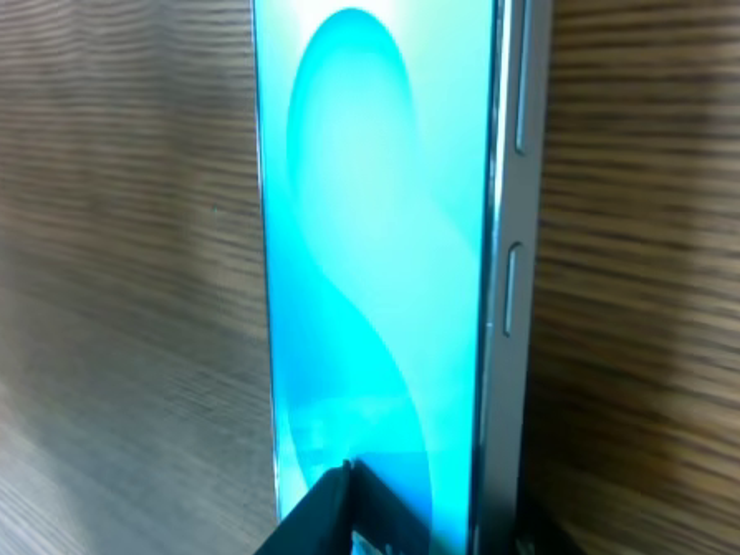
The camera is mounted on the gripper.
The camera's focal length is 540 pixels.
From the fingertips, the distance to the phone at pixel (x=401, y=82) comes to 68 millimetres.
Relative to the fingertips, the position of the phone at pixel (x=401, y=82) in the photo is higher.
